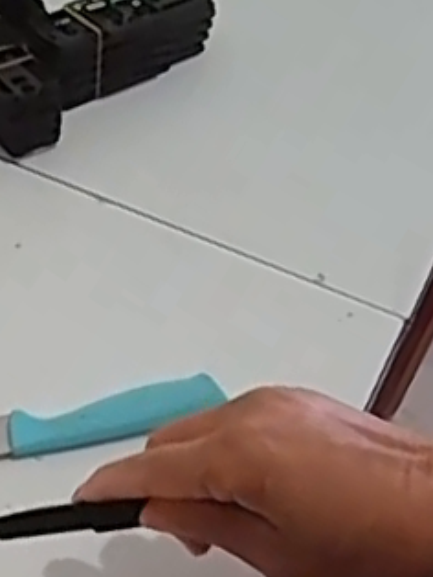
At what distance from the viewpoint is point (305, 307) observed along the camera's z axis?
0.571 metres

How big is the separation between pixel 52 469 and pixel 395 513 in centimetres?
17.1

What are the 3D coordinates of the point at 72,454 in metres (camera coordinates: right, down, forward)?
(-0.065, 0.075, 0.467)

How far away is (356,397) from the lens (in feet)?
1.858

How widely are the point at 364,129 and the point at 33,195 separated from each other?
0.872 metres

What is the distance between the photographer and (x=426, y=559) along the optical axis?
1.167 ft

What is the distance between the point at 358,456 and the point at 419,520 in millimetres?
28

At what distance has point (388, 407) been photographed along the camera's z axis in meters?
1.497

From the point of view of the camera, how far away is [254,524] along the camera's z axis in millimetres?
363

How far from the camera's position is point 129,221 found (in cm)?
58.6

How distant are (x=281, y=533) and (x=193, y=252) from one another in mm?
246

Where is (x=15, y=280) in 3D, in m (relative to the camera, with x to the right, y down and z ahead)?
(-0.108, -0.004, 0.555)

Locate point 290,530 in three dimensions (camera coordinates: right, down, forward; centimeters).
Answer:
(2.5, 8.2, 35.8)

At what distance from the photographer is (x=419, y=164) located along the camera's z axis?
1.416m

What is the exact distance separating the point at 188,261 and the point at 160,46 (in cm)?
17.2

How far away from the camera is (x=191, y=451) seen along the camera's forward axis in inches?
14.27

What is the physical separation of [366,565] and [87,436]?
0.514 ft

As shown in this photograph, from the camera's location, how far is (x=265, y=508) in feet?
1.170
